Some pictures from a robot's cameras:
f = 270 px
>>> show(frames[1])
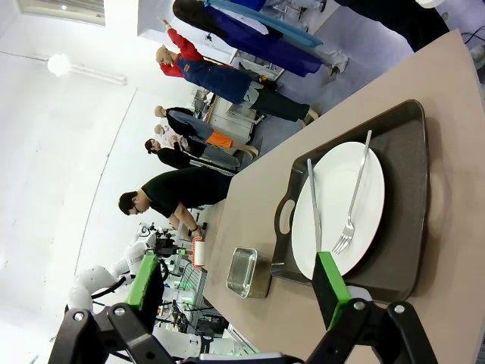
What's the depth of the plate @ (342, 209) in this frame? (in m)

Approx. 0.46 meters

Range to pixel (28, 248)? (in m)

Approx. 3.71 meters

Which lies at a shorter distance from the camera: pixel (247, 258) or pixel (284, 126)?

Pixel (247, 258)

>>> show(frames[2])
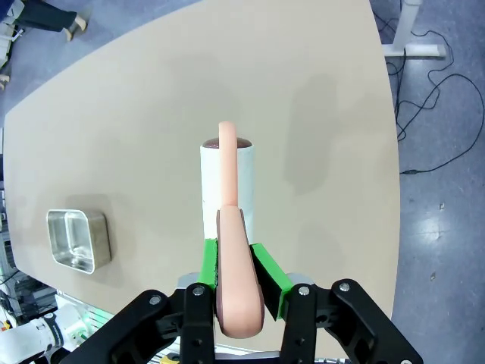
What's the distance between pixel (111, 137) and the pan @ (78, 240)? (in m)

Approx. 0.26 meters

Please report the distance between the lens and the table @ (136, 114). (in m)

Approx. 0.47 meters

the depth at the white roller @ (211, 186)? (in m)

Approx. 0.20 meters

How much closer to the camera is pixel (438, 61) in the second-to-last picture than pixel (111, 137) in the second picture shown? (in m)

0.16 meters

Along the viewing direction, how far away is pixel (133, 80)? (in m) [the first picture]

Approx. 4.64 meters

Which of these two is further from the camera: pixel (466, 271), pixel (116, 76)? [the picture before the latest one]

Pixel (116, 76)

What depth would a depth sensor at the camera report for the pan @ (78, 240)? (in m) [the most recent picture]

Approx. 0.56 meters

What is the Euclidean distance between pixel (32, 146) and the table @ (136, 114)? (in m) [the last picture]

Approx. 0.46 meters

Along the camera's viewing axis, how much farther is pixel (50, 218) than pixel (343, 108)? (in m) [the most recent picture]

Approx. 0.19 meters

